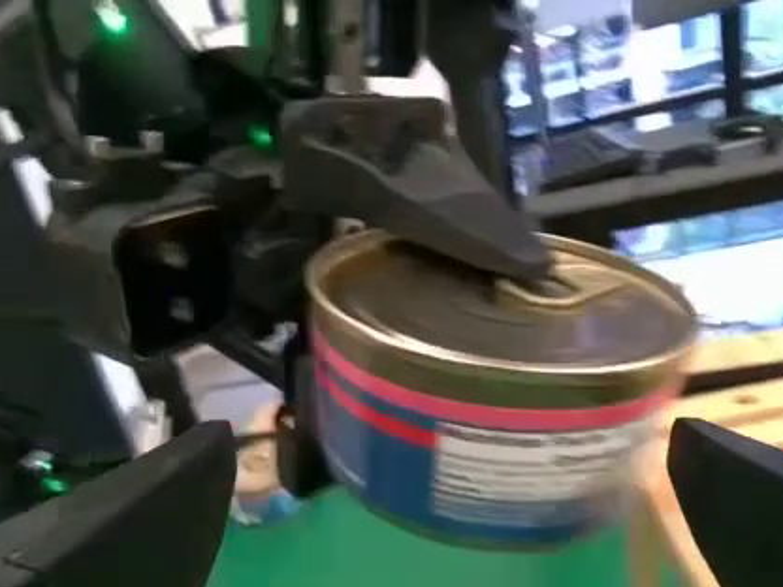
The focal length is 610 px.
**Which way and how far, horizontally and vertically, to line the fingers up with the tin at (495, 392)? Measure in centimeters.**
0.7 to the right, then 0.6 up

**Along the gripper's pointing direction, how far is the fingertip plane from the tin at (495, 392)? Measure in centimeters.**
1.0

